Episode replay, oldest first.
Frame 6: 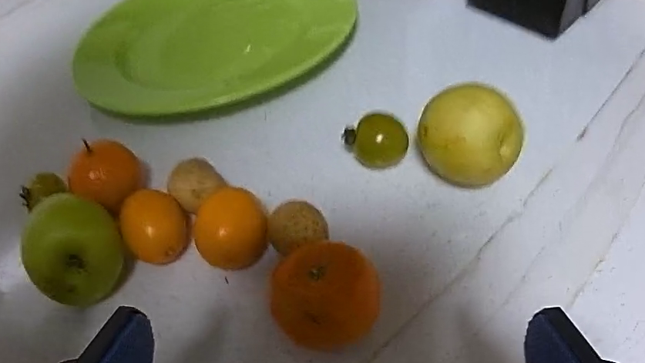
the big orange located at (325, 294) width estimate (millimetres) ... 42
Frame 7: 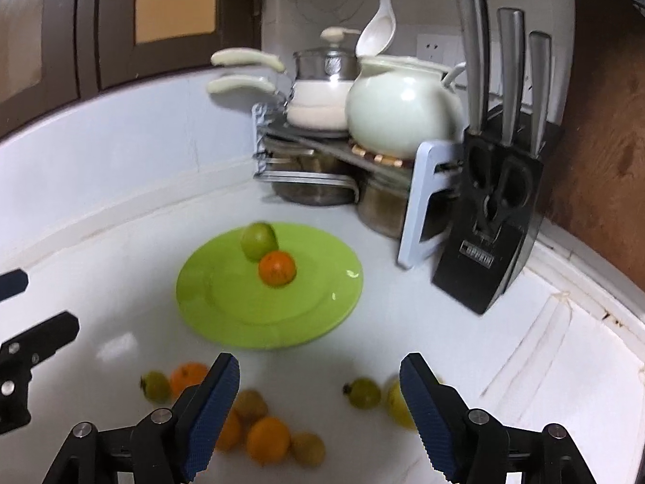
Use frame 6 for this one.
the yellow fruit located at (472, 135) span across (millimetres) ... 51
